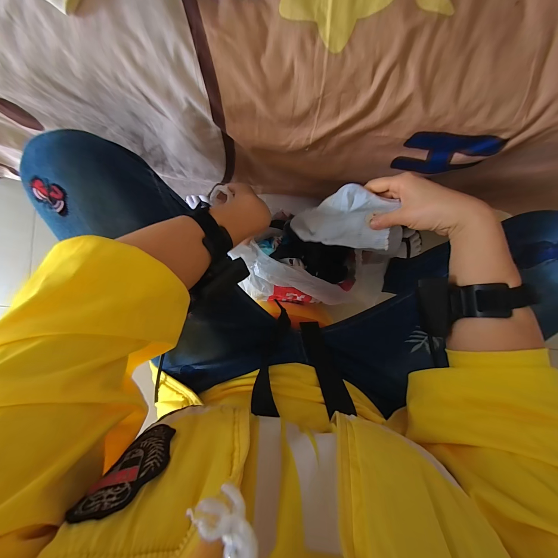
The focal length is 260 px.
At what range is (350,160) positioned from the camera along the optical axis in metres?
0.365

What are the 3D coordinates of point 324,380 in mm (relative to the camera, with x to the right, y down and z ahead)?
(58, 132, 333)

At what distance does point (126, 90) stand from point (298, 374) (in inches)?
15.15

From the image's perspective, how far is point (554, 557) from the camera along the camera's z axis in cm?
16.2

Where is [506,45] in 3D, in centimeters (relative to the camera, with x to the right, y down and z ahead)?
(22.3, -22.9, 25.3)

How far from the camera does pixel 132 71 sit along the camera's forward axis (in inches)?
10.28

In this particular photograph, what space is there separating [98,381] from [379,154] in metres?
0.391

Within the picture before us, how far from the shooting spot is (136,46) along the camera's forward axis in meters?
0.248

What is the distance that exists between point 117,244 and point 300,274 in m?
0.364

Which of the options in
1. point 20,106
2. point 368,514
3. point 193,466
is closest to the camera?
point 368,514

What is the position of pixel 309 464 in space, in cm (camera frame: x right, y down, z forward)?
(2.2, 13.3, 18.5)

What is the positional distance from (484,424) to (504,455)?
2.7 cm

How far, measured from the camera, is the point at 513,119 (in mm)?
277

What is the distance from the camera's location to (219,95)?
0.276 metres

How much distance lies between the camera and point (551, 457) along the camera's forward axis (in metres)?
0.209

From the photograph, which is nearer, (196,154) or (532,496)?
(532,496)

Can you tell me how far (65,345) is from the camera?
178 millimetres

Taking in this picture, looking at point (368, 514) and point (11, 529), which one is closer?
point (11, 529)

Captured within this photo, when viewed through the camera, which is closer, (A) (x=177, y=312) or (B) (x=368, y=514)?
(B) (x=368, y=514)

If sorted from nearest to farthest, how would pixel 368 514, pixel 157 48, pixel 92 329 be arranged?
pixel 368 514, pixel 92 329, pixel 157 48

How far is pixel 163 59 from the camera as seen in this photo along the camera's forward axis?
25.4 centimetres

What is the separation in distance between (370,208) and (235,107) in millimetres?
207

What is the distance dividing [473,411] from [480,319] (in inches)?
3.67
